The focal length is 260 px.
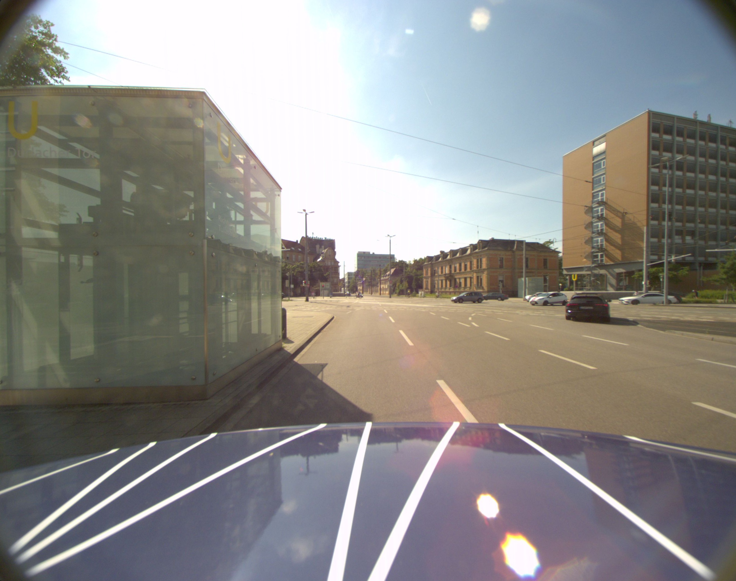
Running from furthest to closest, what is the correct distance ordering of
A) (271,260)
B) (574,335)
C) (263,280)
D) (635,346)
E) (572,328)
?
(572,328) > (574,335) > (635,346) > (271,260) > (263,280)

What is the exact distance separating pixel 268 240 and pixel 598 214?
79.3 meters

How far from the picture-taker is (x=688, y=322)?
1360 cm

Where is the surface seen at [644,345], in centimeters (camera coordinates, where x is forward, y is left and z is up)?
(792, -842, -158)

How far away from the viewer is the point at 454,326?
39.8ft

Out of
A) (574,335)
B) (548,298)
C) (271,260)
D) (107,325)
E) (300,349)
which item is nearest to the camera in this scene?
(107,325)

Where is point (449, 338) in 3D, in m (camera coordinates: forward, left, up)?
(8.85, -2.75, -1.55)

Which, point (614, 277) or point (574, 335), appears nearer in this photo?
point (574, 335)

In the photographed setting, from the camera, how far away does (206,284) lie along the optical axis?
140 inches

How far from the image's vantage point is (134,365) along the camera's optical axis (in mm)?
3363

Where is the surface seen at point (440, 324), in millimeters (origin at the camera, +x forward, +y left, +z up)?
(12815, -3521, -1536)

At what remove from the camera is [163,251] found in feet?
10.9

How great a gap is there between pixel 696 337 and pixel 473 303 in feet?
80.1

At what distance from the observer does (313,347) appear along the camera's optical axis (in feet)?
26.0

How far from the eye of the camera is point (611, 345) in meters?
7.79

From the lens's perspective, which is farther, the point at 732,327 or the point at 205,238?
the point at 732,327

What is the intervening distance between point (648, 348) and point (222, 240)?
11.1m

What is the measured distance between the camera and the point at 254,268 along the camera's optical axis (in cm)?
512

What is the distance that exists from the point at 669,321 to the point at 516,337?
12131 mm

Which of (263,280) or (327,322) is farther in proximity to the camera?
(327,322)

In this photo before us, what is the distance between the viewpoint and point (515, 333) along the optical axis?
979cm

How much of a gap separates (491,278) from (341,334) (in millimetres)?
57091

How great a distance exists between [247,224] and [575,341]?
9.96 m
